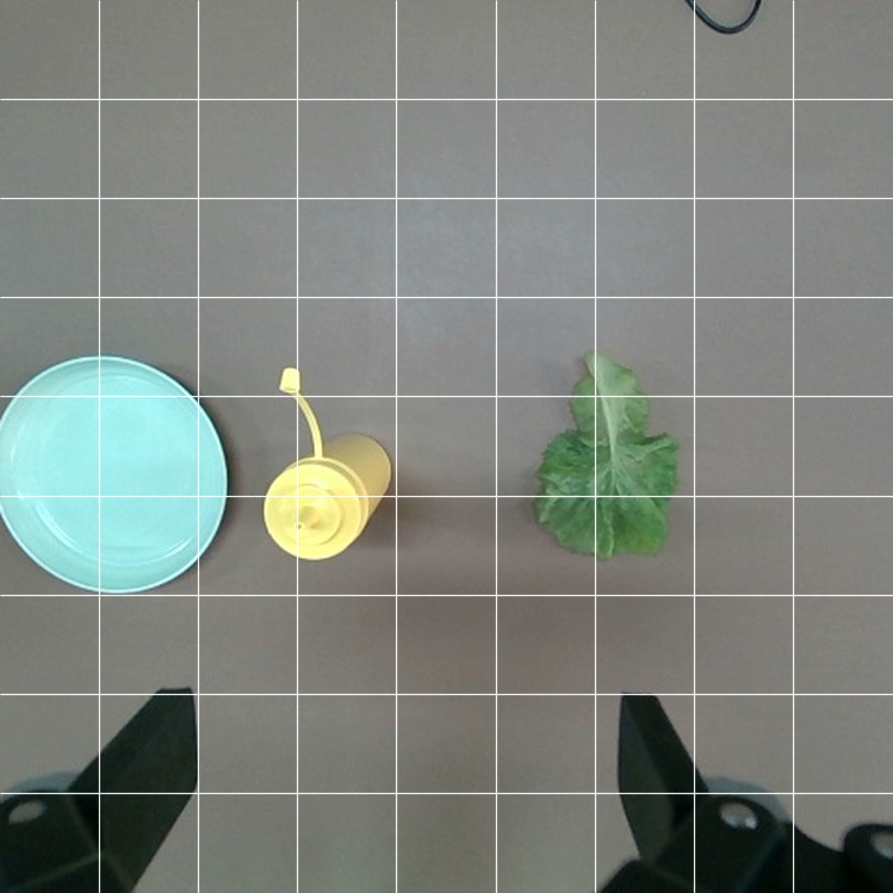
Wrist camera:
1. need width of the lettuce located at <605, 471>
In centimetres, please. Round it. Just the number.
11
